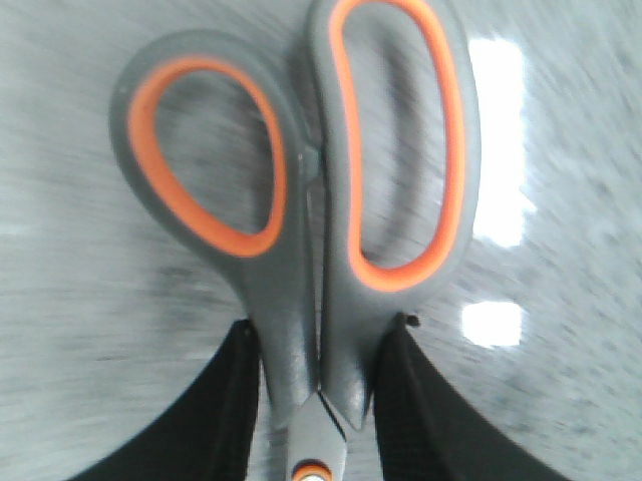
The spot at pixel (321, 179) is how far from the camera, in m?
The distance between the lens and the spot at pixel (321, 179) is 0.127 meters.
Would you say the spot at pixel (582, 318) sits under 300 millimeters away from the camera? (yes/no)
Yes
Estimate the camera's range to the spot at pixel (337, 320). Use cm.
Seen from the camera, the spot at pixel (337, 320) lies at a depth of 11.4 centimeters.
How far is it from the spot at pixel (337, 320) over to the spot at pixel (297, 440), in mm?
In the real scene, the spot at pixel (337, 320) and the spot at pixel (297, 440) are separated by 33 millimeters, point to point.
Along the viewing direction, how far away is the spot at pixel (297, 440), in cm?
The camera is separated from the spot at pixel (297, 440) by 12.1 centimeters.
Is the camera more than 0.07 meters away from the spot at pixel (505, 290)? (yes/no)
Yes
